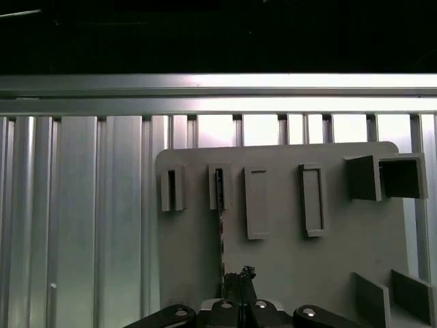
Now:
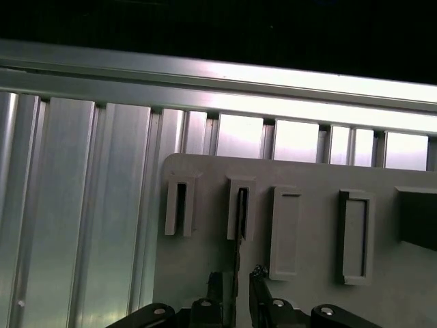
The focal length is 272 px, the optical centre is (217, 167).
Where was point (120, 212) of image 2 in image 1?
[126, 202]
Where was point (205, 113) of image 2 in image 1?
[185, 116]
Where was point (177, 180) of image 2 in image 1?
[167, 168]
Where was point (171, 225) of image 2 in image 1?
[166, 203]
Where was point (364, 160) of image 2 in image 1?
[317, 138]
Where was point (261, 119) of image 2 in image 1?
[230, 116]
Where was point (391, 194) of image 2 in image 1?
[339, 162]
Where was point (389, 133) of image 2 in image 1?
[334, 115]
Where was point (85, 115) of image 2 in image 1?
[90, 128]
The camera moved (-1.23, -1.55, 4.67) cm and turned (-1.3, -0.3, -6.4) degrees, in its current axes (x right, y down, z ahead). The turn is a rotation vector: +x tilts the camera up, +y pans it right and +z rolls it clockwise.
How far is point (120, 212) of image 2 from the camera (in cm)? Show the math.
Same point in image 1: (126, 202)
Lens distortion: small
Without the rotation = (126, 202) rotated by (1.3, 0.3, 6.4) degrees = (125, 185)
Disparity in y = 185 − 212 = -27 px
Pixels from centre = 185 − 167 = 18 px
Depth = (focal length × move down − pixels from centre × move ahead) ÷ disparity = (272 × (-1.55) − 18 × 4.67) ÷ (-27) = (-421.6 − 84.06) ÷ (-27) = -505.66 ÷ (-27) = 18.7 cm
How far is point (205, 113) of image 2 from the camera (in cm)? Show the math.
Same point in image 1: (185, 116)
Lens distortion: small
Without the rotation = (185, 116) rotated by (1.3, 0.3, 6.4) degrees = (193, 106)
Disparity in x = 193 − 205 = -12 px
Pixels from centre = 193 − 217 = -24 px
Depth = (focal length × move right − pixels from centre × move ahead) ÷ disparity = (272 × (-1.23) − (-24) × 4.67) ÷ (-12) = (-334.56 − (-112.08)) ÷ (-12) = -222.48 ÷ (-12) = 18.5 cm
